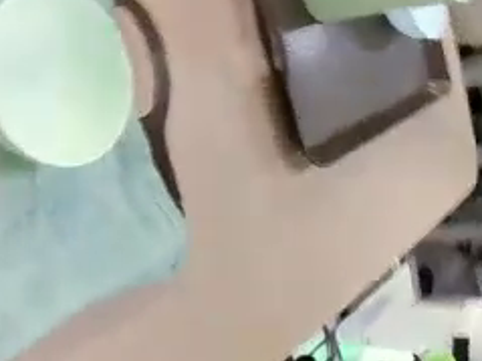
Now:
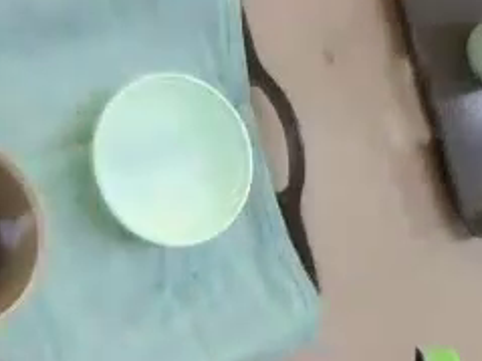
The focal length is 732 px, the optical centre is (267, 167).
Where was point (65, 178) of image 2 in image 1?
out of view
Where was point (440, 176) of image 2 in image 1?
[277, 106]
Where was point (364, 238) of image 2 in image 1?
[214, 165]
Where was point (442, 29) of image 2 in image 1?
out of view
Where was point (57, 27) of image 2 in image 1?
out of view
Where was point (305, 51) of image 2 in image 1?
out of view
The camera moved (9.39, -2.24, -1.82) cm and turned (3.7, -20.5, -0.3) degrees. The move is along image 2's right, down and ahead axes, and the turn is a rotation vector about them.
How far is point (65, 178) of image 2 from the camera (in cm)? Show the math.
In image 1: out of view, so can't triangulate
Depth ≈ 48.3 cm
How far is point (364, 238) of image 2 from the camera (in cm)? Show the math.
In image 1: (214, 165)
Lens distortion: small
Corrected for the turn = (214, 165) rotated by (-3.7, 20.5, 0.3) degrees = (482, 214)
Disparity in x = 482 - 364 = 118 px
Pixels from centre = 482 - 267 = 215 px
Depth = (focal length * move right - pixels from centre * move ahead) / disparity = (732 * 9.39 - 215 * (-1.82)) / 118 = (6873.48 - (-391.3)) / 118 = 7264.78 / 118 = 61.6 cm
